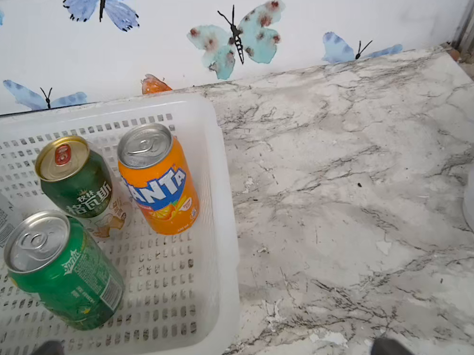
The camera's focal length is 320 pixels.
In reality, the orange Fanta can seen at x=153, y=166 is 2.4 inches wide.
End to end, the green can seen at x=58, y=266 spans about 4.6 inches.
The longest side of the orange Fanta can seen at x=153, y=166 is approximately 4.6 inches.
The direct distance between the orange Fanta can seen at x=153, y=166 and the green can seen at x=58, y=266 works out to 4.1 inches.
Of the green can seen at x=58, y=266 and the orange Fanta can seen at x=153, y=166, the more distant from the viewpoint is the orange Fanta can.
